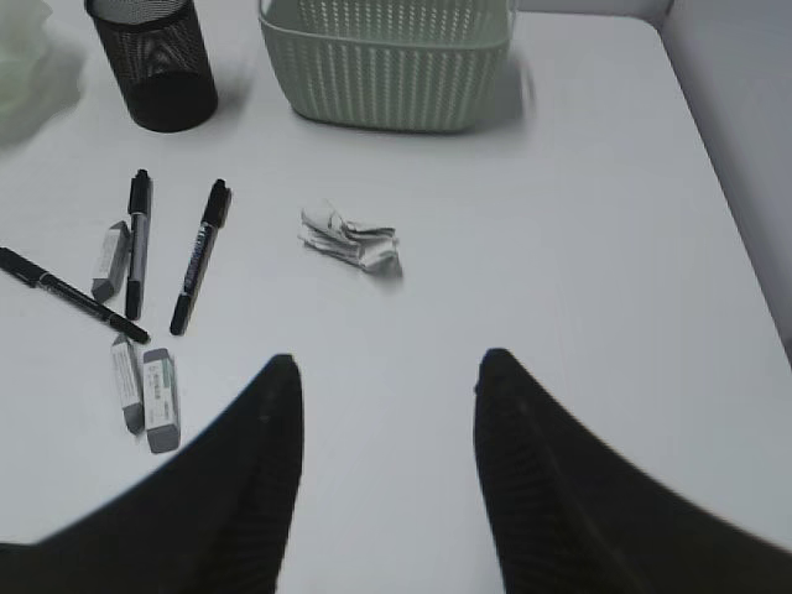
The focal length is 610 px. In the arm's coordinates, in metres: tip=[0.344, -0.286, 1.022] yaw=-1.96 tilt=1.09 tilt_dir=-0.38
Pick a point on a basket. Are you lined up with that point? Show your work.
Basket: at (389, 64)
Spot straight below the gripper: below the image
Gap right in the image ≈ 0.002 m
Gap up in the image ≈ 0.345 m
Image right, in the arm's axes = (cos(yaw), sin(yaw)) = (cos(-1.96), sin(-1.96)) = (-0.379, -0.925)
Image up, in the arm's axes = (-sin(yaw), cos(yaw)) = (0.925, -0.379)
Move = gap right · image right + gap up · image up = 0.002 · (-0.379, -0.925) + 0.345 · (0.925, -0.379) = (0.318, -0.133) m
Target = tip + move = (0.344, -0.286) + (0.318, -0.133) = (0.662, -0.419) m
Distance to move = √(0.318² + (-0.133)²) = 0.345 m
Lined up (within 0.02 m)? 0.345 ≥ 0.02, so no
